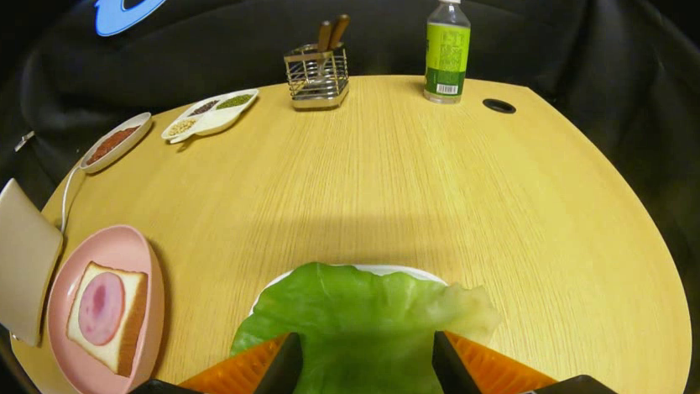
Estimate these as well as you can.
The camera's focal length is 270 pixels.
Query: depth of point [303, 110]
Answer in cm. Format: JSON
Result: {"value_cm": 41.9}
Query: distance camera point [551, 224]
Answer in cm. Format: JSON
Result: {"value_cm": 20.3}
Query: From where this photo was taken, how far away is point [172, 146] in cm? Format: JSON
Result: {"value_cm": 40.4}
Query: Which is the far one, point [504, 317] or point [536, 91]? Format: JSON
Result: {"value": "point [536, 91]"}
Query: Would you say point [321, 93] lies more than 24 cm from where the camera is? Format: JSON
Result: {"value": true}
